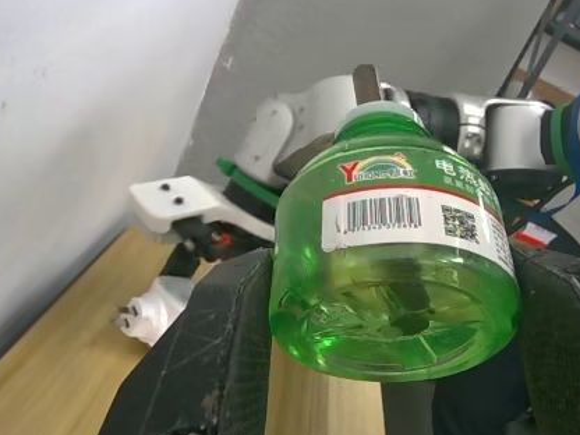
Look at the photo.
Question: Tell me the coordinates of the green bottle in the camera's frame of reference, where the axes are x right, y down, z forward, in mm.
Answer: (8, 9, 85)

